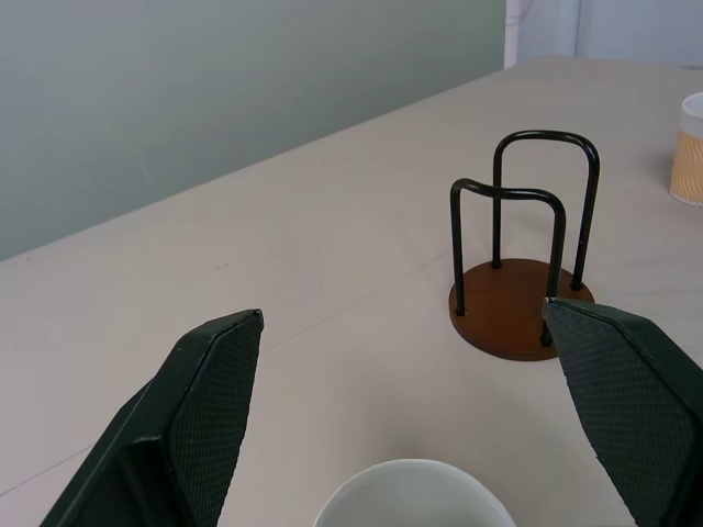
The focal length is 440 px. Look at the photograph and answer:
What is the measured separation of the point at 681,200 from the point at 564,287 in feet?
0.579

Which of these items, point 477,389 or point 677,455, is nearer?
point 677,455

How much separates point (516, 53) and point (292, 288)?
828mm

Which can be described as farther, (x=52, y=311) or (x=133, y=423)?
(x=52, y=311)

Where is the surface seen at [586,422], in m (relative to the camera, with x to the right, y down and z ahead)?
(0.047, 0.032, 0.086)

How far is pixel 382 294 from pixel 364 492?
0.634ft

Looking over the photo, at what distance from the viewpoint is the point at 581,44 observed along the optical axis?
34.49 inches

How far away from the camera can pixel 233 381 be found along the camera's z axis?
0.273 ft

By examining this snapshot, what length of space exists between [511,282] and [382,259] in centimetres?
11.5

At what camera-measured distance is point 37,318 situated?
416mm

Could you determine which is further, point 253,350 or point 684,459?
point 253,350

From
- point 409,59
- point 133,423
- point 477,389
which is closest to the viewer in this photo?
point 133,423

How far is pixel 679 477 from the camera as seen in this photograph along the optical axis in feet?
0.203

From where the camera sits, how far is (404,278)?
1.186 feet

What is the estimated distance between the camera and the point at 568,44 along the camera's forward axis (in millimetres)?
884

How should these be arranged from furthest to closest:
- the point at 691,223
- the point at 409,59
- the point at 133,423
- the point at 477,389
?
the point at 409,59 > the point at 691,223 > the point at 477,389 > the point at 133,423

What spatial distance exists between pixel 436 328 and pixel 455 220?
3.52 inches

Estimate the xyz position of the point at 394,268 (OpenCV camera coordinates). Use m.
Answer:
(0.037, 0.003, 0.373)

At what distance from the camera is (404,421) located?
25.9 centimetres

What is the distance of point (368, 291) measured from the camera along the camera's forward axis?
0.356 m

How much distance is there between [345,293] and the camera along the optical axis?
359mm

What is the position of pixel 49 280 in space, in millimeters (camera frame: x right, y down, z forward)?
(-331, 17, 469)

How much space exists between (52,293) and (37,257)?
0.385 ft
